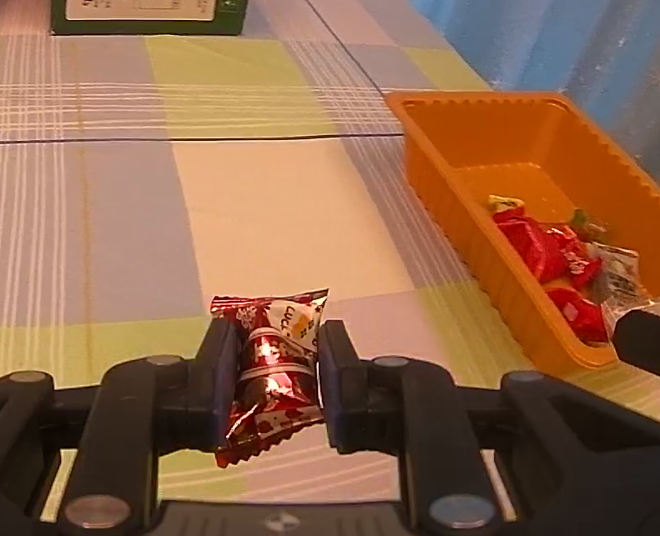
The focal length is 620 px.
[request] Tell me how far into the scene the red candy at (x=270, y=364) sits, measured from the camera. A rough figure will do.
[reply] Close to 0.14 meters.
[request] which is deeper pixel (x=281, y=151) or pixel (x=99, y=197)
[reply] I think pixel (x=281, y=151).
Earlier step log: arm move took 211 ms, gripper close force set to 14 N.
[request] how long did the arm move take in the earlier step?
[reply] 211 ms
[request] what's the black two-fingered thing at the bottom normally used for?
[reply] gripping and picking up objects
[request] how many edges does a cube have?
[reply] 12 edges
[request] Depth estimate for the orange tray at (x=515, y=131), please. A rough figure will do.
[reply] The camera is 0.56 meters from the orange tray at (x=515, y=131).
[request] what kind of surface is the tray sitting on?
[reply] It's on a table covered with a pastel checked cloth.
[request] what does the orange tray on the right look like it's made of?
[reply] It looks like molded plastic.
